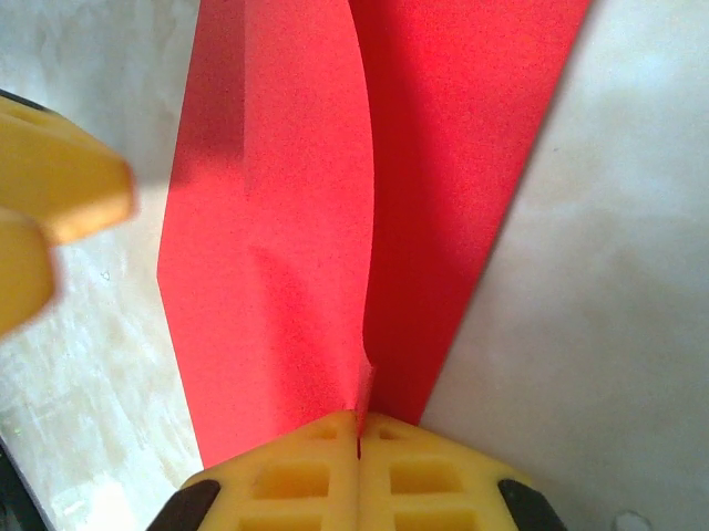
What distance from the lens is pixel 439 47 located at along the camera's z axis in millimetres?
72

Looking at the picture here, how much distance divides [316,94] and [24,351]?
25.7 cm

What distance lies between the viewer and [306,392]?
0.331 feet

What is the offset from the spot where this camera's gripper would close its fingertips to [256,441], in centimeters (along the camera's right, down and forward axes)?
(-2.7, 1.0, 2.2)

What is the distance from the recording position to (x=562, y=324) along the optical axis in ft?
0.221

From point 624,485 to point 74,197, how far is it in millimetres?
128

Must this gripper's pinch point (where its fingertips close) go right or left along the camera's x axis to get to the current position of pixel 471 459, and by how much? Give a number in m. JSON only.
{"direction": "right", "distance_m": 0.018}

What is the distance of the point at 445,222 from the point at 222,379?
3.21 inches

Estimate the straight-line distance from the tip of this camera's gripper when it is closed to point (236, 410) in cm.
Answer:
4.3

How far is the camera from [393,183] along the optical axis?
0.081 m

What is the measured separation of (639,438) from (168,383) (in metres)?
0.135

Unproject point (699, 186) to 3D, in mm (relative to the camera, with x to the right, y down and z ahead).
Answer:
(44, -11, 55)

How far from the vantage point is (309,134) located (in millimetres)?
93

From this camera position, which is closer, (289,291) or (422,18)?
(422,18)

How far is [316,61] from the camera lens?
0.293ft

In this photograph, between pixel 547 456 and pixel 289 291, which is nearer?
pixel 547 456

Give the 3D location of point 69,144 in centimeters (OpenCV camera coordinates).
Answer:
(-6.8, -3.0, 10.2)

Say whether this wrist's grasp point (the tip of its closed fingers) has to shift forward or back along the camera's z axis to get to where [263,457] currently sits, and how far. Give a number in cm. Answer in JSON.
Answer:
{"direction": "back", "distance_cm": 2.2}

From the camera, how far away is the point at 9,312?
64 mm

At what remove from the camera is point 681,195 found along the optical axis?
0.185 feet

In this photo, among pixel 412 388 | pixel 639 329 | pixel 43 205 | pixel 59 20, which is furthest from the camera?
pixel 59 20

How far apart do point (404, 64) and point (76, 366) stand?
0.202 meters

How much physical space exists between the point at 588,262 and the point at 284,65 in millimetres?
73

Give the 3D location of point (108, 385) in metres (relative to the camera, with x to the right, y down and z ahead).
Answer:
(-0.103, 0.048, 0.180)

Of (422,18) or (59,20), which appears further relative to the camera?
(59,20)

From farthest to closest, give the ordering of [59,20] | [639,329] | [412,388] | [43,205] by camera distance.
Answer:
1. [59,20]
2. [43,205]
3. [412,388]
4. [639,329]

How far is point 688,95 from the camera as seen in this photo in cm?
5.5
